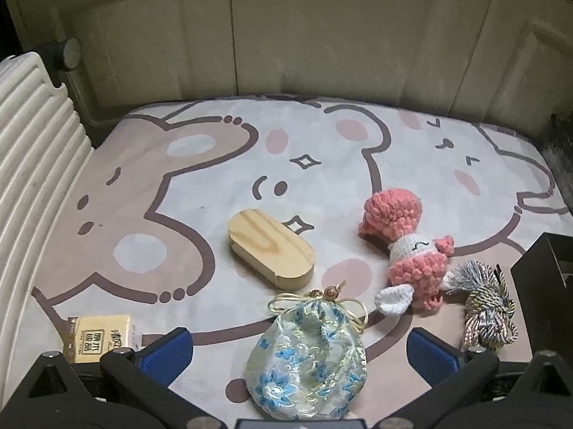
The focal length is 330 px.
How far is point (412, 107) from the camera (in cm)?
46.7
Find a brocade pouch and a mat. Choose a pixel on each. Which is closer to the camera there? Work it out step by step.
Brocade pouch: pixel (307, 366), depth ≈ 23.1 cm
Mat: pixel (126, 181), depth ≈ 36.3 cm
Compare the depths: 23.1 < 36.3
Closer to the camera: brocade pouch
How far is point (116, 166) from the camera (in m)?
0.379
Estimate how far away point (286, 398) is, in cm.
21.9
